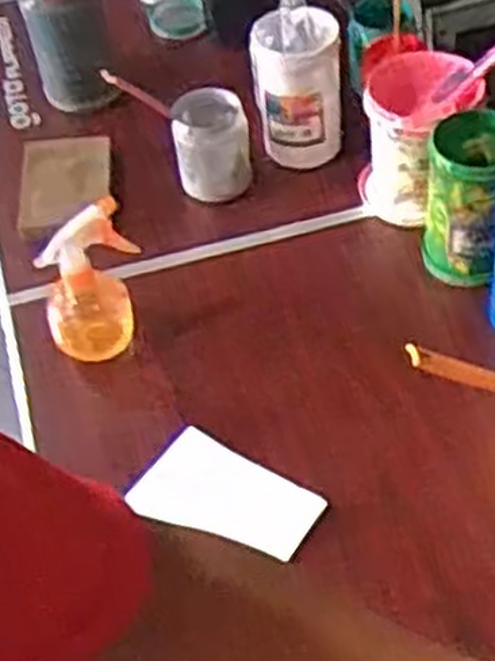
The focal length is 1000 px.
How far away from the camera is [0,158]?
1.285 meters

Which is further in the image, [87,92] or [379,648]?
[87,92]

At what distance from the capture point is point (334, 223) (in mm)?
1154

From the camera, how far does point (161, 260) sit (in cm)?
113.5

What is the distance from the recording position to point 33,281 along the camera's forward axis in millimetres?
1108

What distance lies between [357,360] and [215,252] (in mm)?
231

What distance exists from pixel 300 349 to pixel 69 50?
480 mm

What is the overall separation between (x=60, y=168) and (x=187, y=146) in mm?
152

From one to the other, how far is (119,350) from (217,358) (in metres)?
0.100

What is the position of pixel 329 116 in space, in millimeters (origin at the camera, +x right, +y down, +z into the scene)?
(93, -235, 1152)

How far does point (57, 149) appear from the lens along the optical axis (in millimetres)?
1196

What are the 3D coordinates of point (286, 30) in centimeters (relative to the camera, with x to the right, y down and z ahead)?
(4.5, -32.9, 116.4)

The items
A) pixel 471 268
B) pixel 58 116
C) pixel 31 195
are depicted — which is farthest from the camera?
pixel 58 116

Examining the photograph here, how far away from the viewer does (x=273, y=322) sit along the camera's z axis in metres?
1.040

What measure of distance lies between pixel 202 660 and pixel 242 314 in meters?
0.645

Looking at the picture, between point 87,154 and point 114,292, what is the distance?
0.227m

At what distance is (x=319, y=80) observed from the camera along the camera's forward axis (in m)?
1.133

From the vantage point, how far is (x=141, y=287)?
1138mm

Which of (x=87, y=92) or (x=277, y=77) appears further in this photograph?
(x=87, y=92)

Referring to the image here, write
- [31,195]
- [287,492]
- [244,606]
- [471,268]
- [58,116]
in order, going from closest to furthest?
[244,606]
[287,492]
[471,268]
[31,195]
[58,116]

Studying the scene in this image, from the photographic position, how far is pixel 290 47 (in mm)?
1180

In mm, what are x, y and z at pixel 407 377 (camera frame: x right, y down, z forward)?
(161, 47, 1002)

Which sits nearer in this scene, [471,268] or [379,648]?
[379,648]
